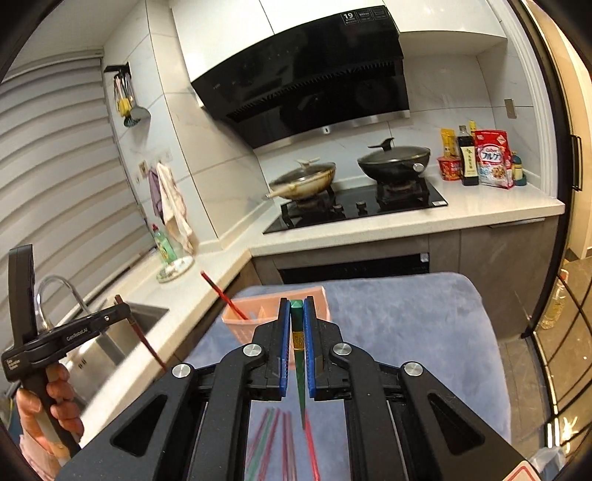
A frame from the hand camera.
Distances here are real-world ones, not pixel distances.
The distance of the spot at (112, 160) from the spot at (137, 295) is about 72cm.
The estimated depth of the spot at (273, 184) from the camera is 101cm.
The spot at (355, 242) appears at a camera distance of 75cm.
